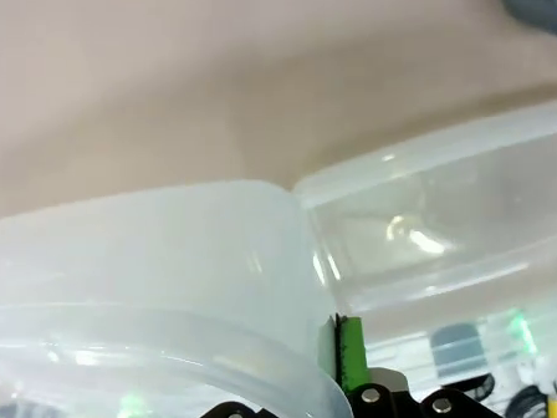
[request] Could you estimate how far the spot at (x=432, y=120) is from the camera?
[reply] The spot at (x=432, y=120) sits about 14.2 inches away.
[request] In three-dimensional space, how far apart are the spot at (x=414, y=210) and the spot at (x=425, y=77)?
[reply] ~4.8 inches
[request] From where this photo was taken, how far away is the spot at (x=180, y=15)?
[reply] About 13.5 inches from the camera.
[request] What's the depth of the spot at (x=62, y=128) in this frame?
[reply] It's about 15.6 inches away.
